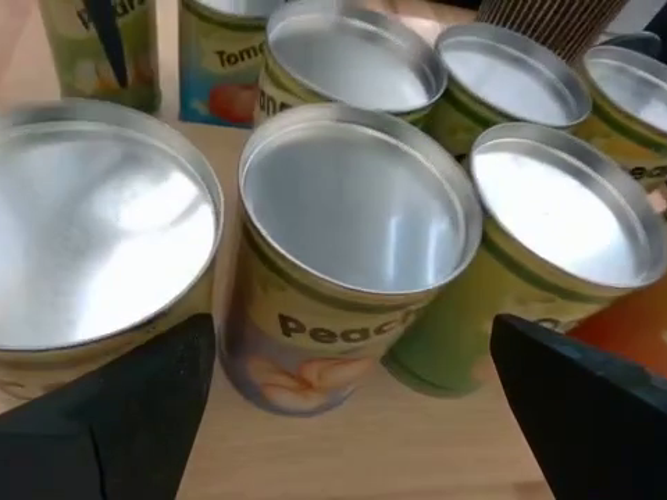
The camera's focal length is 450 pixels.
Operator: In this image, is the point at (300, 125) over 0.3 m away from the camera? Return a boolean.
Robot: false
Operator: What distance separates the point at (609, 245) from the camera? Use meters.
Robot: ~0.142 m
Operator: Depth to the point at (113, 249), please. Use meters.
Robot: ~0.098 m
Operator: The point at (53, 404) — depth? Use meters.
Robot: ~0.061 m
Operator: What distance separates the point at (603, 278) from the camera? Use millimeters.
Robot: ~130 mm
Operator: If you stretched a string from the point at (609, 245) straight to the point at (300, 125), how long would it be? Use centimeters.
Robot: ~10.2 cm
